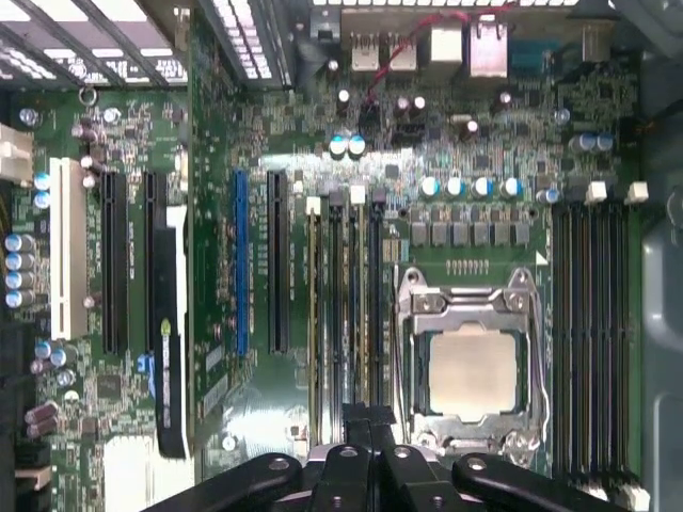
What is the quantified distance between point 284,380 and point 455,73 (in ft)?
0.562

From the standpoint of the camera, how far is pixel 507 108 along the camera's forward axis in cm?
21.3

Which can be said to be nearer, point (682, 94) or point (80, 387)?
point (682, 94)

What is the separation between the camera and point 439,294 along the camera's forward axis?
212 mm

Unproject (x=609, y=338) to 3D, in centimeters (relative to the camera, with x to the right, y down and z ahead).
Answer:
(13.8, 3.9, 21.5)

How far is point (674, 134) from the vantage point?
7.66 inches

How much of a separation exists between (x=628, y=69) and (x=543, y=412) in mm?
182

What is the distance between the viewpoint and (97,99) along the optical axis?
212mm

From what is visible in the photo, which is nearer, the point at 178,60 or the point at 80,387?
the point at 178,60

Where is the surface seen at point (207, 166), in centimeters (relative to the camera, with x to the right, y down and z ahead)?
(-4.9, -3.6, 15.8)

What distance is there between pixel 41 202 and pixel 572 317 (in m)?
0.271

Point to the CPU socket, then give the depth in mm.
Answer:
[472,368], 208 mm

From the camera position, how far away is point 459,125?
0.700ft

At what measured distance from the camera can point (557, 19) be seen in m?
0.186

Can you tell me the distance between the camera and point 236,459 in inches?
8.41

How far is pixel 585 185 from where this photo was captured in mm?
205

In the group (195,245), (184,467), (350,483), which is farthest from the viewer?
(184,467)

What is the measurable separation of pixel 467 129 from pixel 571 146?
5.8 cm
